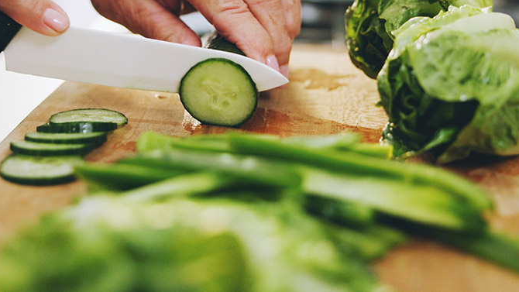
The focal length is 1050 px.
Length of the cucumber near (49, 148)?
a. 0.047 m
b. 0.094 m
c. 0.012 m
d. 0.024 m
Answer:
a. 0.047 m
What's the camera's distance to the chopped green vegetable strip near (362, 166)?
a. 0.371 m
b. 0.530 m
Answer:
b. 0.530 m
